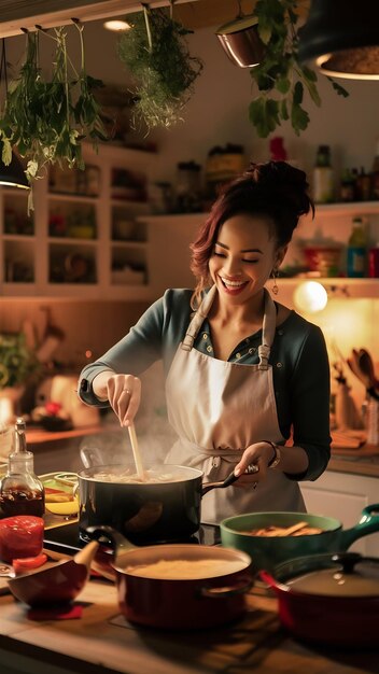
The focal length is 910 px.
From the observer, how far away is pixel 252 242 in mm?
2309

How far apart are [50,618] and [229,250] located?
1151 millimetres

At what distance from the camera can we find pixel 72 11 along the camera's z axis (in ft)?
6.19

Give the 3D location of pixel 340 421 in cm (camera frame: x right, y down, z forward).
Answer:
(74, 41, 446)

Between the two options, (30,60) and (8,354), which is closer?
(30,60)

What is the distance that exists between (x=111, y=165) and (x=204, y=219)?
25.0 inches

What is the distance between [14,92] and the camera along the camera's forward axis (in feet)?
7.36

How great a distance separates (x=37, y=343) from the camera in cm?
510

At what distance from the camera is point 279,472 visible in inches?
94.1

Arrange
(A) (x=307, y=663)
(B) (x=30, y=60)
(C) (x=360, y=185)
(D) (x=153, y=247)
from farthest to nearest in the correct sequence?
(D) (x=153, y=247) → (C) (x=360, y=185) → (B) (x=30, y=60) → (A) (x=307, y=663)

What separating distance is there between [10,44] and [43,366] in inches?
68.8

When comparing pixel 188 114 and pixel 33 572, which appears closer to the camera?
pixel 33 572

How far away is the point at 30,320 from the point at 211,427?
2.84 m

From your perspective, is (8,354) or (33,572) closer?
(33,572)

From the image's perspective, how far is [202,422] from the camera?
2.44 meters

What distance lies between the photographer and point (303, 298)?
4.59m

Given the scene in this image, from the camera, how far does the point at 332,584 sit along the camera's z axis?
1312 mm

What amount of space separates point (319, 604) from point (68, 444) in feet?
11.2

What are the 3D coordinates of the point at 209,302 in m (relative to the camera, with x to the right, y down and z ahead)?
(0.05, -0.10, 2.50)

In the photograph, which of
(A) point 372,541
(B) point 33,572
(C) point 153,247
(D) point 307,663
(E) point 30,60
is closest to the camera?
(D) point 307,663

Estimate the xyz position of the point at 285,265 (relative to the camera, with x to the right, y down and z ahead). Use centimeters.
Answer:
(50, -37, 471)

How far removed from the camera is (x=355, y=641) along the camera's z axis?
1.28m

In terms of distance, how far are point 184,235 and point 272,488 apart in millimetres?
3160
